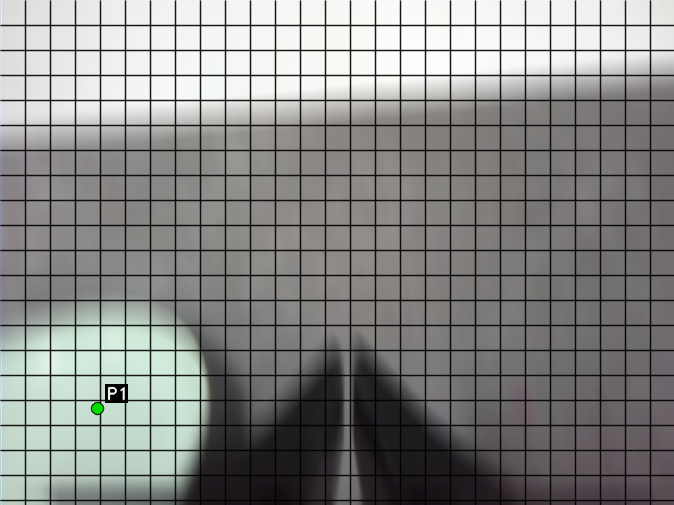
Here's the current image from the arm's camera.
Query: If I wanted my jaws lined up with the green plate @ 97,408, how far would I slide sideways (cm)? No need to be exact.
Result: The lateral offset of the green plate @ 97,408 from the gripper fingertips is 15 cm to the left.
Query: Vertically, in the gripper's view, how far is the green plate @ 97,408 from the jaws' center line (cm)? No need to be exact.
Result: To line the gripper up with the green plate @ 97,408 in its own frame, it must move 11 cm down.
